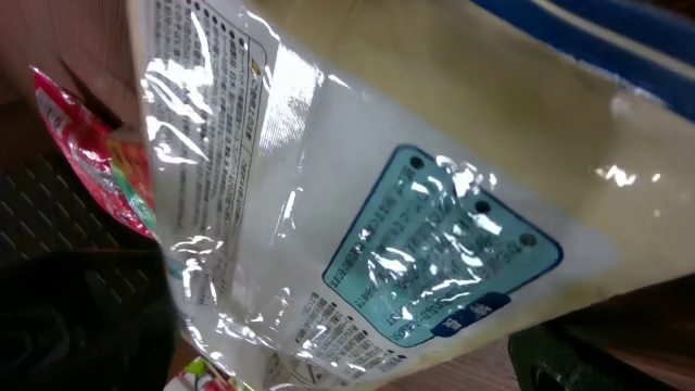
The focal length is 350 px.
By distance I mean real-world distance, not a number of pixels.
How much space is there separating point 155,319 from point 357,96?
2.83 inches

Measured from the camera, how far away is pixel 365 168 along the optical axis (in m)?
0.070

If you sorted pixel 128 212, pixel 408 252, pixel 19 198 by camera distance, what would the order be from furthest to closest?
pixel 19 198
pixel 128 212
pixel 408 252

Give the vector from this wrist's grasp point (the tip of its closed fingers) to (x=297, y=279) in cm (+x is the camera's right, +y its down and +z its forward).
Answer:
(-1.4, -1.0, 0.9)

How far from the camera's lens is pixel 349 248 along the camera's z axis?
0.280ft

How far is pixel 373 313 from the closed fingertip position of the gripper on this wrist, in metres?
0.009

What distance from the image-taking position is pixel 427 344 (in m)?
0.096

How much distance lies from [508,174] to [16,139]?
915mm

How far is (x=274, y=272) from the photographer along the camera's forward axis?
4.19 inches

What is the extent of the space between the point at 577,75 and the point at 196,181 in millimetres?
91

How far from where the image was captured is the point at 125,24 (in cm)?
15.4

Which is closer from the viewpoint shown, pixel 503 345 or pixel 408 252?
pixel 408 252

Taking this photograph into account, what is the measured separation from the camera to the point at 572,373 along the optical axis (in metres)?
0.071

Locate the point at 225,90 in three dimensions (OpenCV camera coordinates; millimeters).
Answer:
(-26, -23, 78)

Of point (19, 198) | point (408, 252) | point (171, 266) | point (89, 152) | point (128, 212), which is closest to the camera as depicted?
point (408, 252)

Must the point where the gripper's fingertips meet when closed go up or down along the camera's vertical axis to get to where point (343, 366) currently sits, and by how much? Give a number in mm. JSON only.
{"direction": "down", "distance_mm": 27}

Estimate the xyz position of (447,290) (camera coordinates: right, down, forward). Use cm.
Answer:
(2.3, 2.1, 7.8)

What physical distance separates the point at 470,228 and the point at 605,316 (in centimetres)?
4.3

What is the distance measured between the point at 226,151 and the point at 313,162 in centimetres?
2.6

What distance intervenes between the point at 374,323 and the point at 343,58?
71 mm

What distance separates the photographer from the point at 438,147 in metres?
0.061

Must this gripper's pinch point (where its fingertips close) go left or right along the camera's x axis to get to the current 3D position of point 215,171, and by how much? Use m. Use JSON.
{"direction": "left", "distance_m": 0.034}

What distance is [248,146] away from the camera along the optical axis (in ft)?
0.273

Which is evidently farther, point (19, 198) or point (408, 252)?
point (19, 198)

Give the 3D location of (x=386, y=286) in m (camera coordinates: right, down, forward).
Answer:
(0.010, 0.023, 0.087)

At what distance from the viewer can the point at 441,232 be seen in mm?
70
